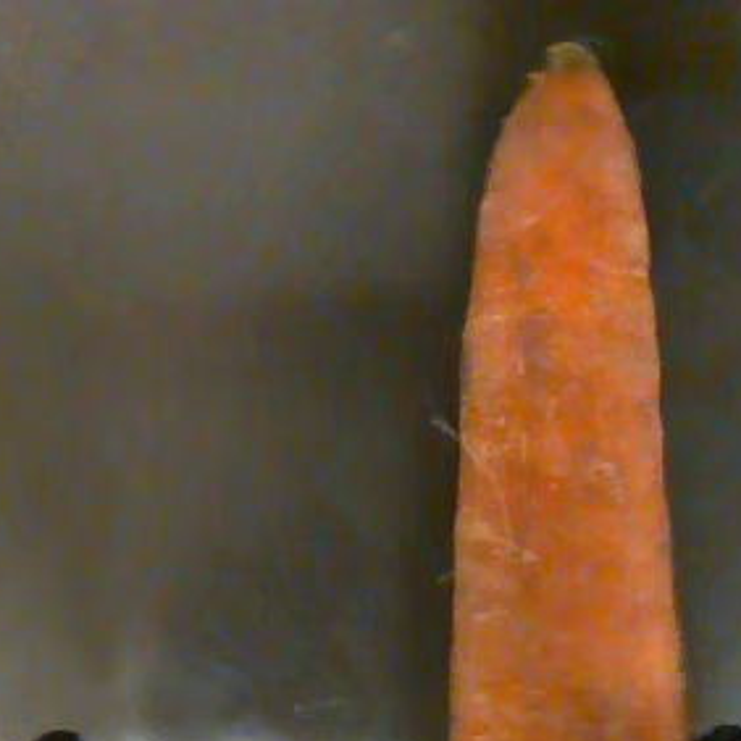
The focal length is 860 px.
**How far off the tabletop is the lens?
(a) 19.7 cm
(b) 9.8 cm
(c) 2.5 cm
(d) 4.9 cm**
b

